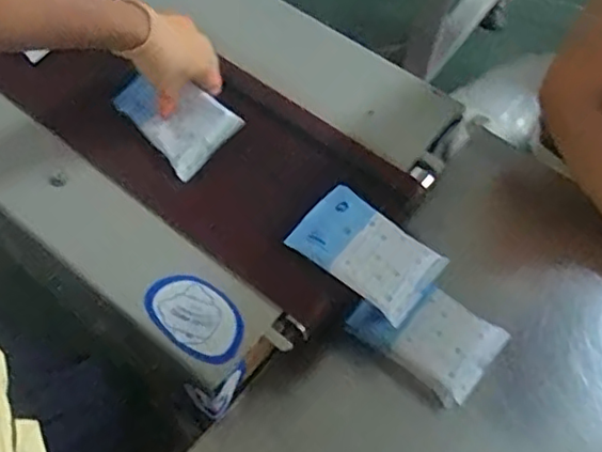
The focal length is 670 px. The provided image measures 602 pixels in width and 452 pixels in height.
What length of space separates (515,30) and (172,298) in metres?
1.53

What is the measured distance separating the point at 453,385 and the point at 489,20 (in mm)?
1501

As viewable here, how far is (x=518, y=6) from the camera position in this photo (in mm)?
1817

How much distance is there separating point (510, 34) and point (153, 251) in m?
1.52

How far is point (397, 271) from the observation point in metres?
0.63

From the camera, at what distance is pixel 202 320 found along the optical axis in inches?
24.11

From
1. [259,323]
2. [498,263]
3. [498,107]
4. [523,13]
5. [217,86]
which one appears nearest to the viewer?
[259,323]

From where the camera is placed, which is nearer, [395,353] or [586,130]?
[395,353]

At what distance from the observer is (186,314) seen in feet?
2.01

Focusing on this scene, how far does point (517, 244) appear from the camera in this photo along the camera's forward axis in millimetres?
817

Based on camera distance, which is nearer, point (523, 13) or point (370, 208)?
point (370, 208)

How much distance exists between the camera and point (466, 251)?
0.83 meters

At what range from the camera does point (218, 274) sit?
24.97 inches

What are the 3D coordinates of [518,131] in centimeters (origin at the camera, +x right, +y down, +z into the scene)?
(33.2, -14.4, 104.2)

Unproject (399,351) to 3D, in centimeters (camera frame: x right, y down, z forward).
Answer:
(9.5, 12.1, 65.7)

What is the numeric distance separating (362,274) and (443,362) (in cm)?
11.6

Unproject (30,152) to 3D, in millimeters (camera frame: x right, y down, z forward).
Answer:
(-283, -77, 687)

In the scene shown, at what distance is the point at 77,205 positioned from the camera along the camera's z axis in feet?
2.21

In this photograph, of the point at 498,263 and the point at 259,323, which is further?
the point at 498,263

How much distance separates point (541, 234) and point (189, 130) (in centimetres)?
43.0

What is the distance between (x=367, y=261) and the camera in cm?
63.4

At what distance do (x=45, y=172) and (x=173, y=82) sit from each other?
167mm

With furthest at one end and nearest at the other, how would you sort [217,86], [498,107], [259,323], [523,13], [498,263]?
[523,13], [498,107], [498,263], [217,86], [259,323]
